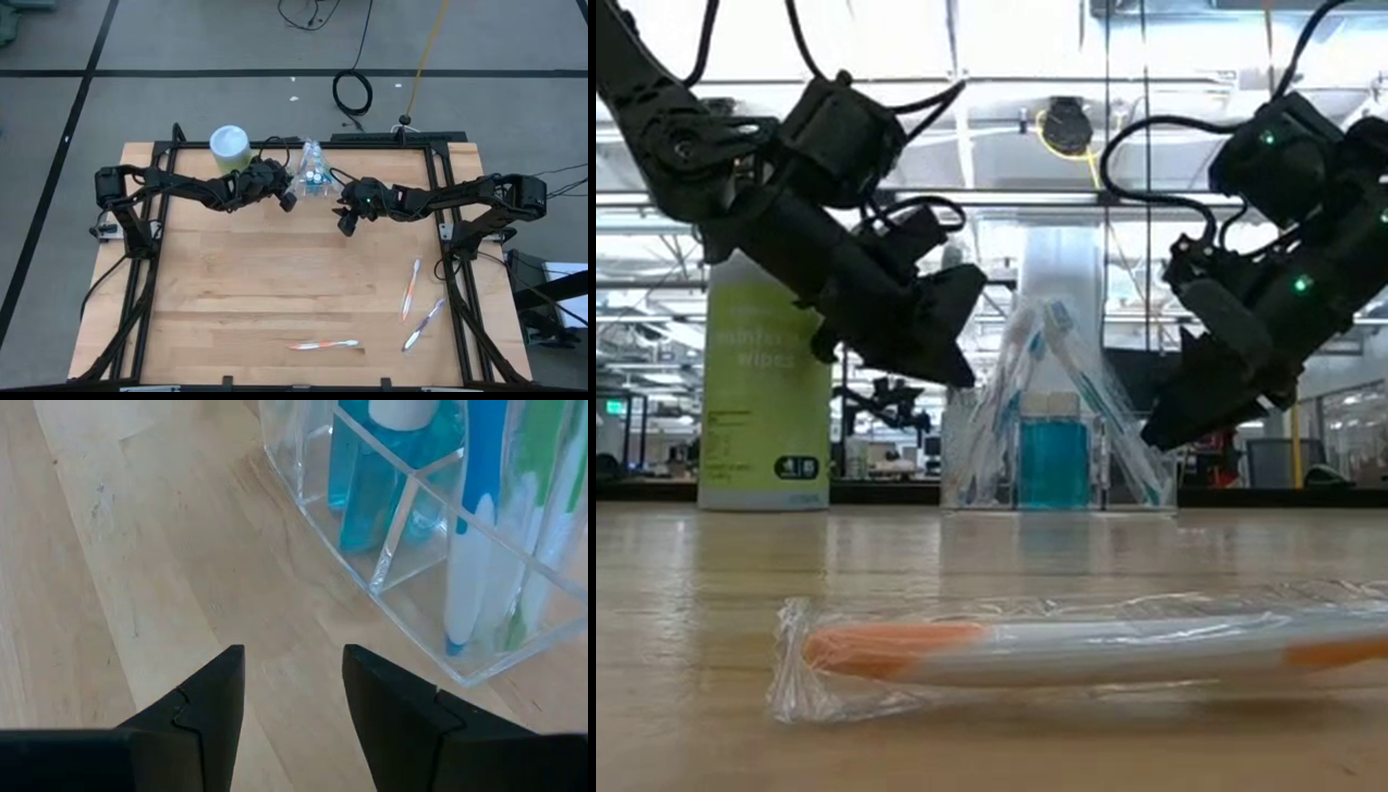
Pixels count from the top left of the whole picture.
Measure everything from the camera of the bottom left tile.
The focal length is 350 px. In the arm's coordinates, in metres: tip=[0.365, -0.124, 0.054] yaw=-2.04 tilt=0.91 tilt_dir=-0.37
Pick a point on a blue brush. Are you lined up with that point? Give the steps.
Blue brush: at (477, 520)
Spot straight below the gripper: (299, 702)
Offset right in the picture ~ 0.059 m
Offset up in the picture ~ 0.036 m
Picture right, in the arm's axes = (cos(yaw), sin(yaw)) = (cos(-2.04), sin(-2.04)) = (-0.452, -0.892)
Picture up, in the arm's axes = (-sin(yaw), cos(yaw)) = (0.892, -0.452)
Move = offset right * picture right + offset up * picture up = 0.059 * (-0.452, -0.892) + 0.036 * (0.892, -0.452) = (0.005, -0.069) m
Goal = tip + move = (0.365, -0.124) + (0.005, -0.069) = (0.370, -0.193) m
Length of the move = sqrt(0.005**2 + (-0.069)**2) = 0.069 m
Lined up (within 0.02 m)? 0.069 >= 0.02, so no
